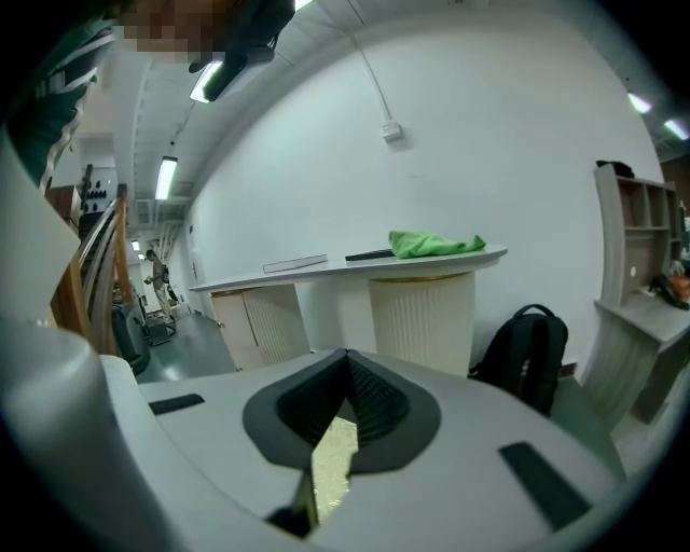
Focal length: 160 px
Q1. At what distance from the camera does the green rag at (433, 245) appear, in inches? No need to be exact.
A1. 10 in.

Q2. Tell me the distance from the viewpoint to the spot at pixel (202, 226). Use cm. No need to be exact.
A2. 187 cm.

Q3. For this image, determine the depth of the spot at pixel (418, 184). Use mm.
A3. 615 mm.

